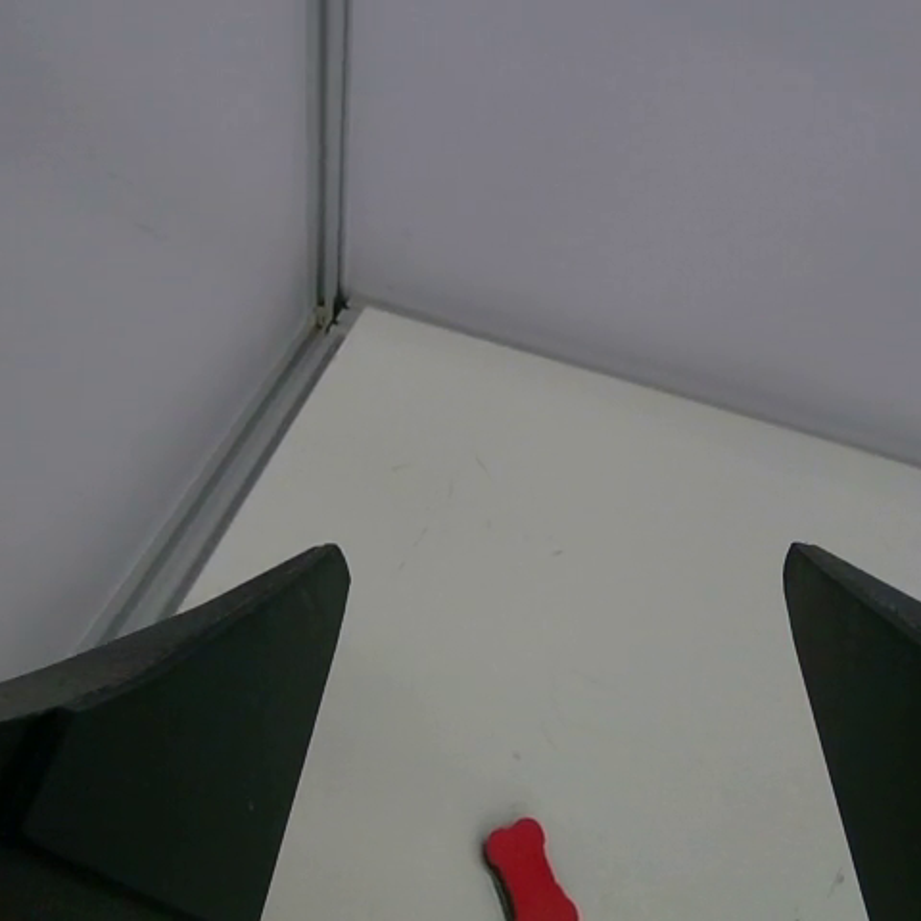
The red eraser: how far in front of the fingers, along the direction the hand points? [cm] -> 3.0 cm or so.
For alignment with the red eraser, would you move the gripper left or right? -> The red eraser? left.
